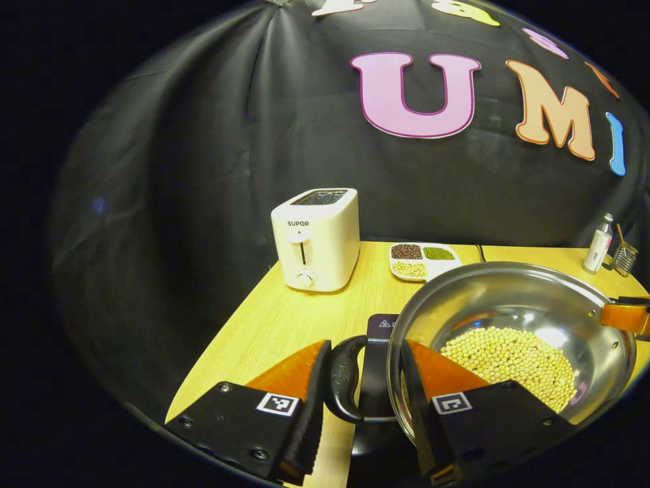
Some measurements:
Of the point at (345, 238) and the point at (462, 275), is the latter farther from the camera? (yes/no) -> no
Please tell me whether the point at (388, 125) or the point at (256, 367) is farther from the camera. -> point at (388, 125)
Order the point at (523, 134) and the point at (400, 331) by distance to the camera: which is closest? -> point at (400, 331)
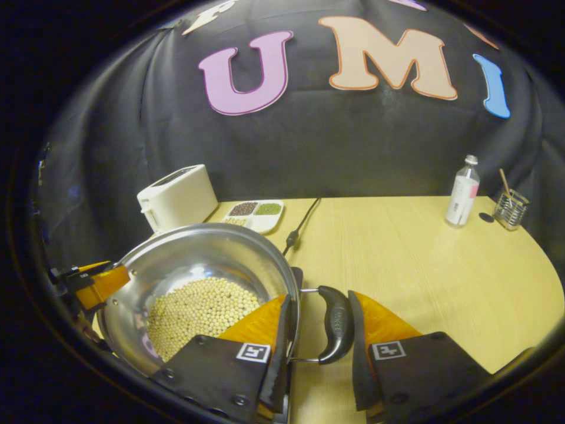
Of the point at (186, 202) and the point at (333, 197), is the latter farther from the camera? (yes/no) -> yes
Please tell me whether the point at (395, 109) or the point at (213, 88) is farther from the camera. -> point at (213, 88)
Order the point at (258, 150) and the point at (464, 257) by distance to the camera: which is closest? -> point at (464, 257)
